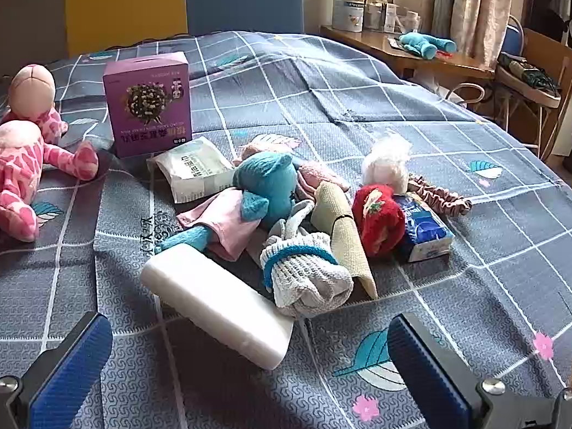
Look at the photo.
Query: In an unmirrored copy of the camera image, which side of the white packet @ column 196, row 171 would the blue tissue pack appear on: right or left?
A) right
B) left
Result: A) right
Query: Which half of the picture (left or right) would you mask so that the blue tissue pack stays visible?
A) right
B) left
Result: B) left
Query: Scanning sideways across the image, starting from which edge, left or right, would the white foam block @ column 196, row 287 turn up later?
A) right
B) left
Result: A) right
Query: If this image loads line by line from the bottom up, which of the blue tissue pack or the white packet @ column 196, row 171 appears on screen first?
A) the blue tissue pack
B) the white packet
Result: A) the blue tissue pack
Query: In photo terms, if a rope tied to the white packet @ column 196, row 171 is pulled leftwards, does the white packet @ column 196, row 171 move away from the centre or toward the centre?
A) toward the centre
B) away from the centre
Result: B) away from the centre
